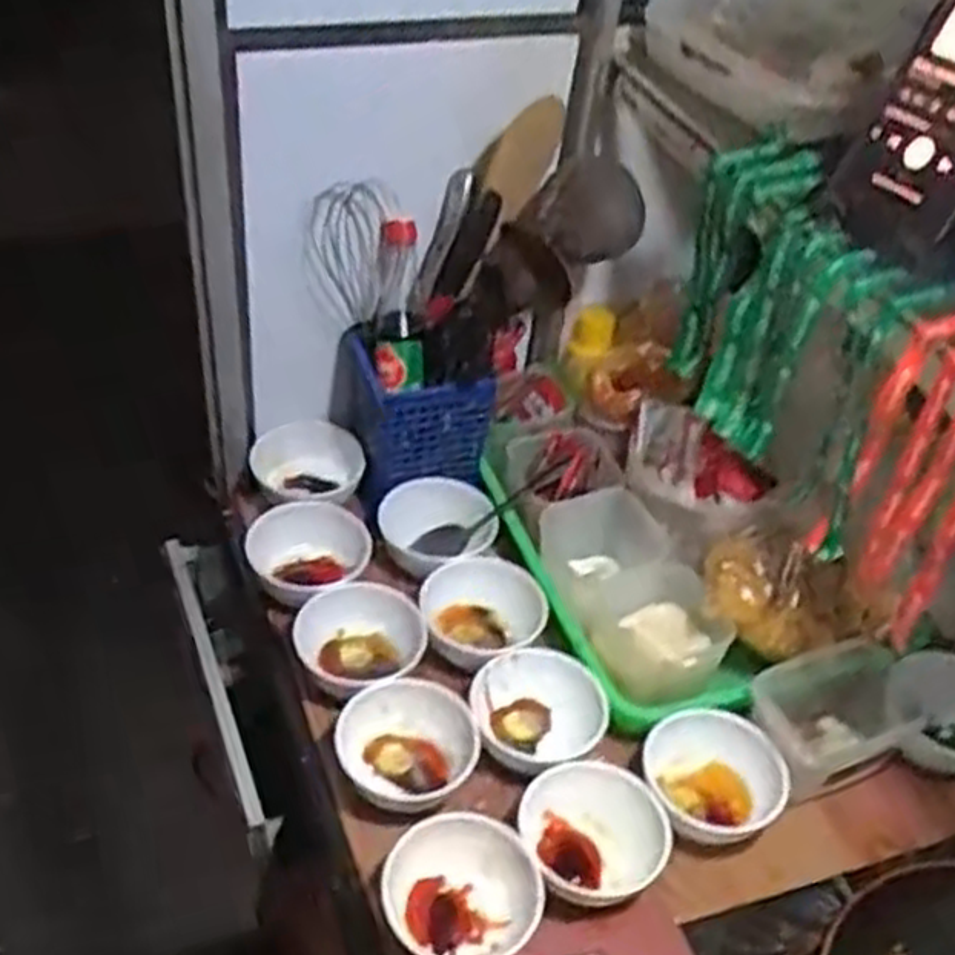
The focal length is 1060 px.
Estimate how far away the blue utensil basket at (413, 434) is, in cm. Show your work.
Edge pixels: (367, 329), (367, 507)
True size ≈ 14.9 cm
Size in the image = 507 - 329 = 178 px
Depth = focal length * true size / size in the image = 1060 * 14.9 / 178 = 88.7 cm
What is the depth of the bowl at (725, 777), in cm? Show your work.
Edge pixels: (642, 775), (790, 775)
True size ≈ 10.1 cm
Size in the image = 790 - 642 = 148 px
Depth = focal length * true size / size in the image = 1060 * 10.1 / 148 = 72.3 cm
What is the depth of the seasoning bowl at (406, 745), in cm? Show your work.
Edge pixels: (333, 745), (480, 745)
True size ≈ 10.0 cm
Size in the image = 480 - 333 = 147 px
Depth = focal length * true size / size in the image = 1060 * 10.0 / 147 = 72.1 cm
